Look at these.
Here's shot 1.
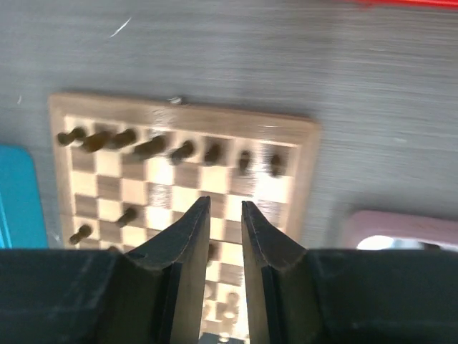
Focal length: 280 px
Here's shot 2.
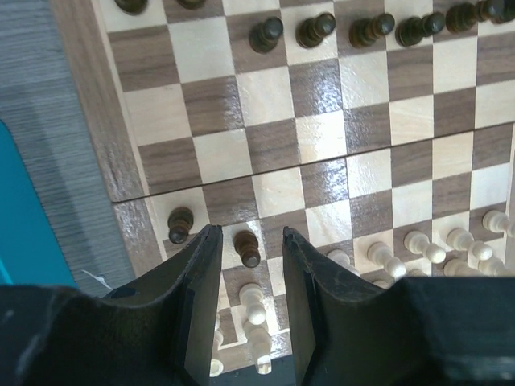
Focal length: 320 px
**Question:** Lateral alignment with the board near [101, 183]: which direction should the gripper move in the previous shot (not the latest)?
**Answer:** Left

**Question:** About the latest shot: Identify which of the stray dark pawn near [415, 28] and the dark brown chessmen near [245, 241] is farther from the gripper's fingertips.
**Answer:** The stray dark pawn

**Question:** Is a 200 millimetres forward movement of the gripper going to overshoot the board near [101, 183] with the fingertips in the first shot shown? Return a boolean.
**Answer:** True

